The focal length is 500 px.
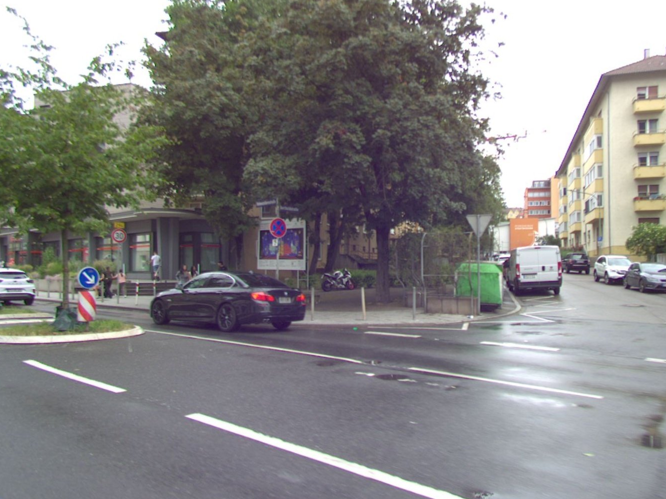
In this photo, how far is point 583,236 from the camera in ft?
207

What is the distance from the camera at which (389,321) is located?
558 inches

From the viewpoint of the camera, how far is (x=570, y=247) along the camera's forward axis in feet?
251

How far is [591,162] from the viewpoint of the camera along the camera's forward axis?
50923 mm

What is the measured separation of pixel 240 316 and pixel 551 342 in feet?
51.0

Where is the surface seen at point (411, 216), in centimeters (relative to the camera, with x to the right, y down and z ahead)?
(284, -115, 1767)

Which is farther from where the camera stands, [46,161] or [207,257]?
[207,257]

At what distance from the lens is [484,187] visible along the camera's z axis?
969 inches

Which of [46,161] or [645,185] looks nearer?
[46,161]

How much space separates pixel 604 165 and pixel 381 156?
130 ft

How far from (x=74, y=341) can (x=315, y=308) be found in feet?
16.0

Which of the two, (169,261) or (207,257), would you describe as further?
(207,257)

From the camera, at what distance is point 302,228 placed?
1971cm

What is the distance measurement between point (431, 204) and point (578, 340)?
6.83 m

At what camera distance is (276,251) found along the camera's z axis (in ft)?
68.1

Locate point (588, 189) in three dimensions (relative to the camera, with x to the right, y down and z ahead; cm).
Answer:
(2842, -656, 5312)

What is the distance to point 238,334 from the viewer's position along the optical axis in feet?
38.0

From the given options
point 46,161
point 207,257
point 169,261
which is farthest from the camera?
point 207,257

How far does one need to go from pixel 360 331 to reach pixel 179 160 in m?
10.5

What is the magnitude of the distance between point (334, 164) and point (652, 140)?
3923 cm

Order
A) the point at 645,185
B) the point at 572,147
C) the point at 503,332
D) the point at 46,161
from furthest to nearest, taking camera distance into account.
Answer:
the point at 572,147, the point at 645,185, the point at 503,332, the point at 46,161

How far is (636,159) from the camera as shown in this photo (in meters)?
43.4

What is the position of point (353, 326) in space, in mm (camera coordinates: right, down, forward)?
(582, 2010, 13411)
